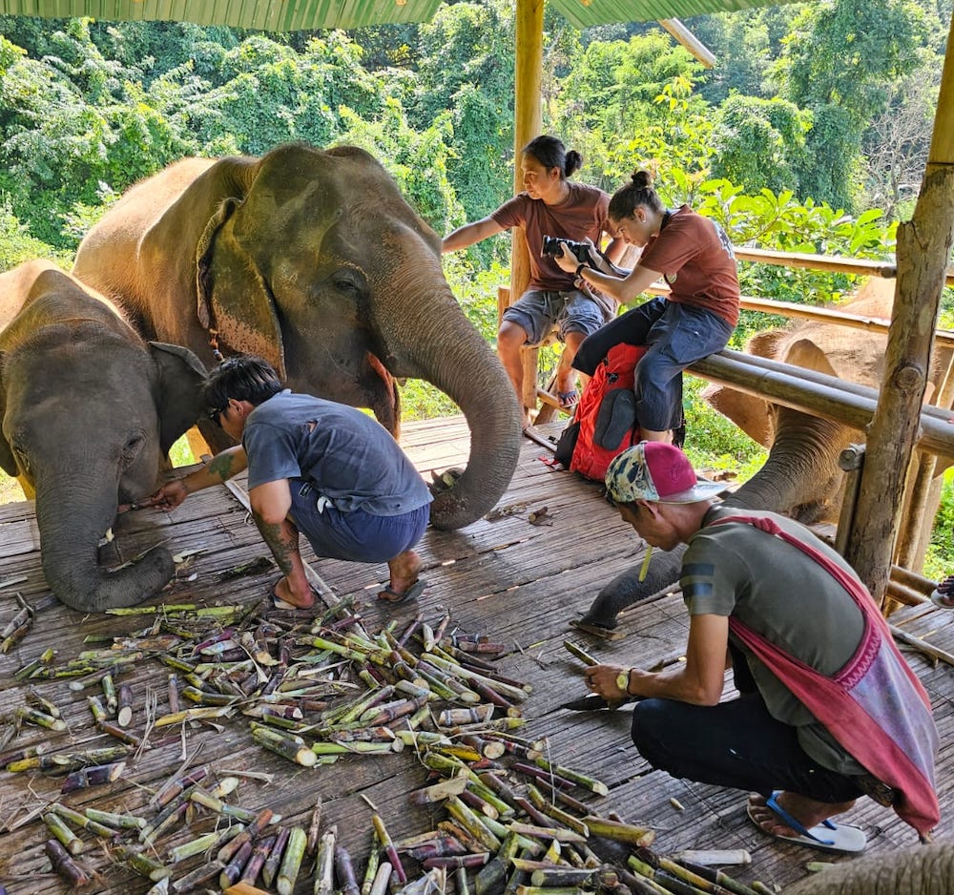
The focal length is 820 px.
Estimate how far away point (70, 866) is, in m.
2.133
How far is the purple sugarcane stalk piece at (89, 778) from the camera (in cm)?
244.7
